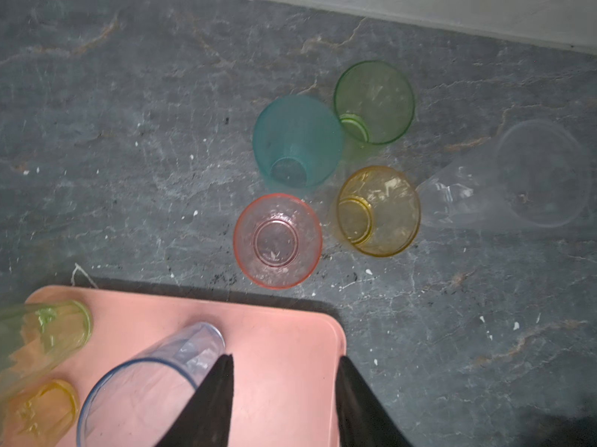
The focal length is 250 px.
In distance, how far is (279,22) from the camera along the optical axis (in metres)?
0.351

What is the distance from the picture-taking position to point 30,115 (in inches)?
11.84

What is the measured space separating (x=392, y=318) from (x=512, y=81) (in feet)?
1.204

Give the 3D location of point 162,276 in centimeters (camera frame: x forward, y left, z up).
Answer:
(30.2, 17.0, -6.2)

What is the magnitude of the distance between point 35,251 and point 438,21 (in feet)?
2.055

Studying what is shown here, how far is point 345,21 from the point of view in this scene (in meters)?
0.363

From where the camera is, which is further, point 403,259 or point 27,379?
point 403,259

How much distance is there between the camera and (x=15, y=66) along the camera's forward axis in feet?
0.998

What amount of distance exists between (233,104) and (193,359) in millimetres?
288

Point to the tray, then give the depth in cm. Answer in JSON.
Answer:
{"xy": [291, 321], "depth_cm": 31.2}

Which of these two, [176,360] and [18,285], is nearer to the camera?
[176,360]

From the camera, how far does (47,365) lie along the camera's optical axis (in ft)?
0.741

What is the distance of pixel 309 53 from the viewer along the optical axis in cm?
35.2

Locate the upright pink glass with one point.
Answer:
[277, 240]

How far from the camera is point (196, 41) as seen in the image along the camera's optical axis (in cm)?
33.4

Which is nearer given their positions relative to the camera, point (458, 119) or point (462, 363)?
point (462, 363)

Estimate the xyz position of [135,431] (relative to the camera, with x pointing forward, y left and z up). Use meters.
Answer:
(0.192, 0.130, -0.156)

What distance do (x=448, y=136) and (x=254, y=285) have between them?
0.330 meters

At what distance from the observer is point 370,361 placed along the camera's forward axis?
322 mm
